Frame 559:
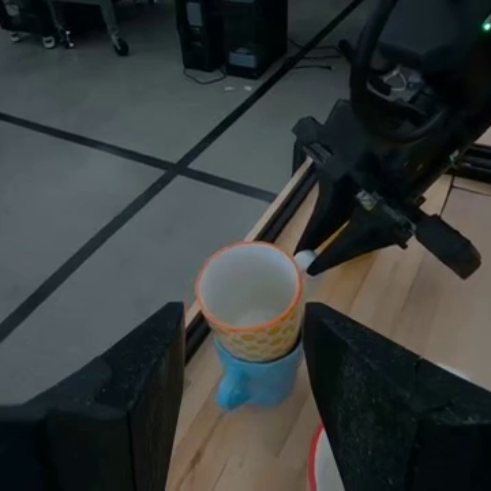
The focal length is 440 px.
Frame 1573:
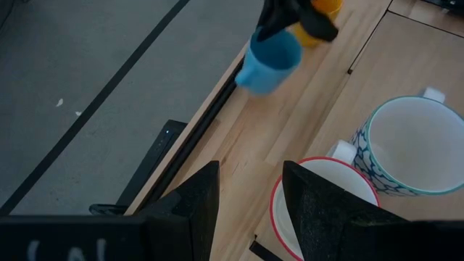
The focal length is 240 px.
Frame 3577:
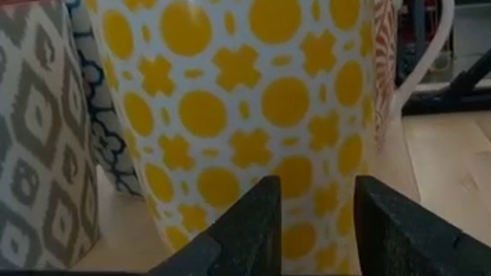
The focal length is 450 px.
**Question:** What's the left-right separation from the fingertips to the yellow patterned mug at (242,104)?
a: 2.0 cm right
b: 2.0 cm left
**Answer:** b

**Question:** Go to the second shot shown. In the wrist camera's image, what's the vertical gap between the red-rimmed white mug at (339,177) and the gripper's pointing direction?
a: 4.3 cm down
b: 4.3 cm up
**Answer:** a

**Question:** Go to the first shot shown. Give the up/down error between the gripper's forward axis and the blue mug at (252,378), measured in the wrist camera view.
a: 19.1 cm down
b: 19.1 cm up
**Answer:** a

